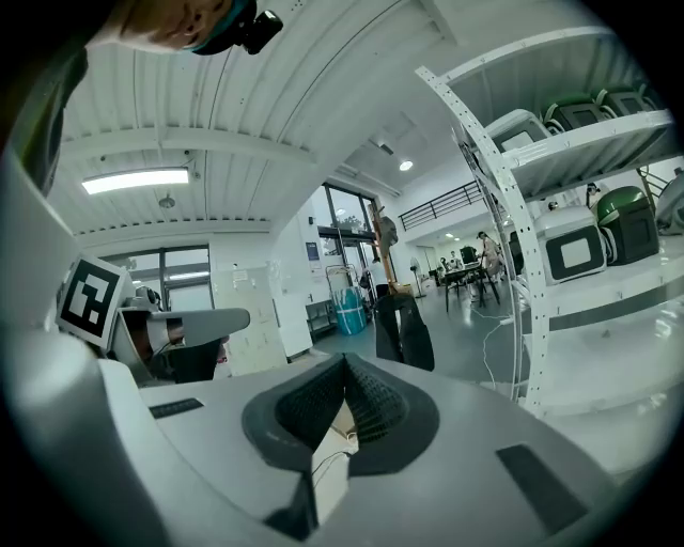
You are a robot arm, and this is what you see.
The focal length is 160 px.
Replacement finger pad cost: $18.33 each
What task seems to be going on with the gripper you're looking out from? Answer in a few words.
Handling or testing a gripper

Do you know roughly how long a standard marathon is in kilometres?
A standard marathon is about 42.2 kilometres long.

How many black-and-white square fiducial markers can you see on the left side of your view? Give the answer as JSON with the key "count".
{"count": 1}

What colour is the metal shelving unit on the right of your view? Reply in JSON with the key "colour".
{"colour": "white"}

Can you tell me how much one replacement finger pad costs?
One replacement finger pad costs $18.33.

Range to the spot at pixel (463,142) (m)?
0.71

